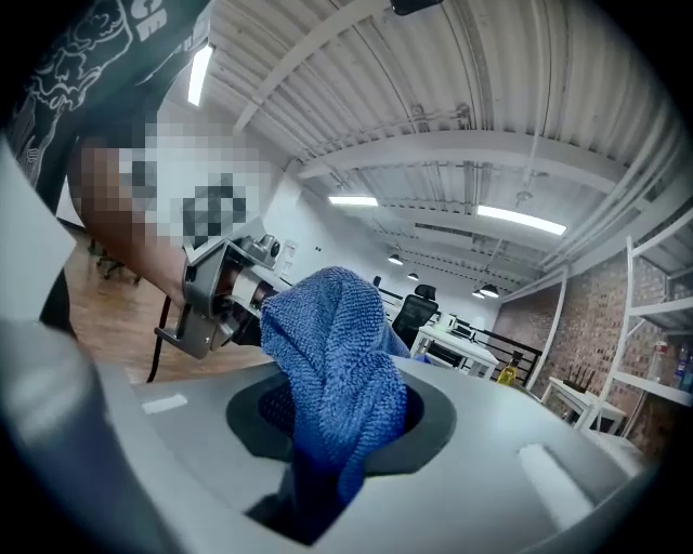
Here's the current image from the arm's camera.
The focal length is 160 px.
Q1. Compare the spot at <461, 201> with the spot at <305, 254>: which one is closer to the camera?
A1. spot at <461, 201>

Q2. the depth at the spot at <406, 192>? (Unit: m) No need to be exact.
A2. 3.0

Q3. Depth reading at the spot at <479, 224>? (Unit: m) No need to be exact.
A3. 2.5

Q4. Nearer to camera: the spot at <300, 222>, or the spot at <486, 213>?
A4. spot at <486, 213>

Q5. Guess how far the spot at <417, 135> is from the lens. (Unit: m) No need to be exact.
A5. 1.6

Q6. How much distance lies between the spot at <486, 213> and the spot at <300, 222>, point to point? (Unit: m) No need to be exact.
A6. 3.8

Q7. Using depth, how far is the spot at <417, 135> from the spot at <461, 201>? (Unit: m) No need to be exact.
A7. 1.6

